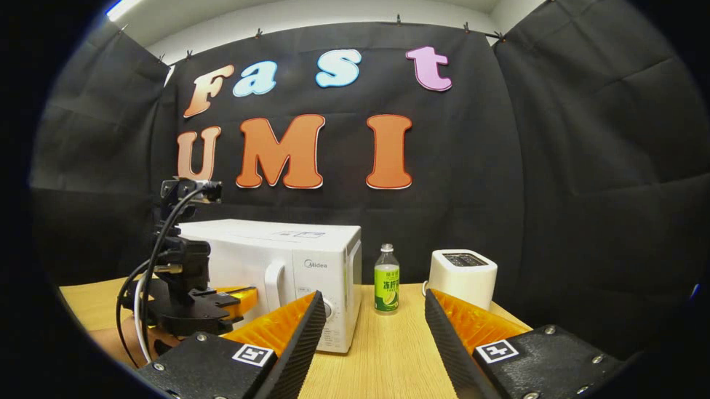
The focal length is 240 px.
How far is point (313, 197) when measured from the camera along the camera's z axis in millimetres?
786

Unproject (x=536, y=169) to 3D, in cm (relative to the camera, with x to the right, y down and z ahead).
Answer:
(65.1, -11.6, 64.0)

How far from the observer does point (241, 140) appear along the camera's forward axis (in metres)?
0.81

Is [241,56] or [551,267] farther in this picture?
[241,56]

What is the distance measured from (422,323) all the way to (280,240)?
0.37m

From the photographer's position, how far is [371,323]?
1.494 ft

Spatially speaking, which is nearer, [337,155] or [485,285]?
[485,285]

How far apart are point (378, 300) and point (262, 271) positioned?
0.31 meters

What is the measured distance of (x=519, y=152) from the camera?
0.71 meters

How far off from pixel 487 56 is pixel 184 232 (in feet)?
4.23

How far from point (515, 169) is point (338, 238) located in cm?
73.0

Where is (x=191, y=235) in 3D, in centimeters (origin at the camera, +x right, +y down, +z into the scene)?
(-30.9, 8.0, 35.2)

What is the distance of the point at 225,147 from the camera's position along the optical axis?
2.670 feet

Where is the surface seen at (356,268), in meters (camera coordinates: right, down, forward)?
(0.001, 0.155, 0.439)

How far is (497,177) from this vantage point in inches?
28.31

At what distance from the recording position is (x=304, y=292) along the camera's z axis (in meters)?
0.31

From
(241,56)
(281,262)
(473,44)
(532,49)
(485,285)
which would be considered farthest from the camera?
(241,56)

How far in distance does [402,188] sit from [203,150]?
84.3 cm

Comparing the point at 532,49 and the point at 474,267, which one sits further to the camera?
the point at 532,49

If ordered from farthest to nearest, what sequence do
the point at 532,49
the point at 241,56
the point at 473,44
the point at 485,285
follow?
the point at 241,56, the point at 473,44, the point at 532,49, the point at 485,285

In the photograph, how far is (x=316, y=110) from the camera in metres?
0.79

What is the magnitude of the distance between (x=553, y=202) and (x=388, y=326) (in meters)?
0.68

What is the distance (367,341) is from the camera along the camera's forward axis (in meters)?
0.38
